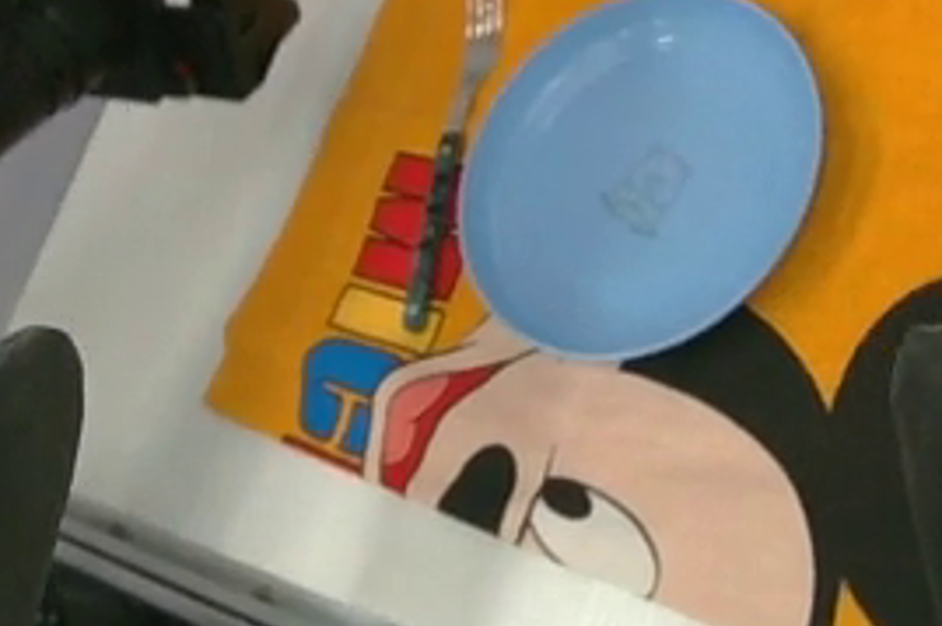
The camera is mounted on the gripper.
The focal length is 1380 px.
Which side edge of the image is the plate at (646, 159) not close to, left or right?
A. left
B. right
A

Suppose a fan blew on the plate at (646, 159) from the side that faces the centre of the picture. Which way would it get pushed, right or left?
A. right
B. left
A

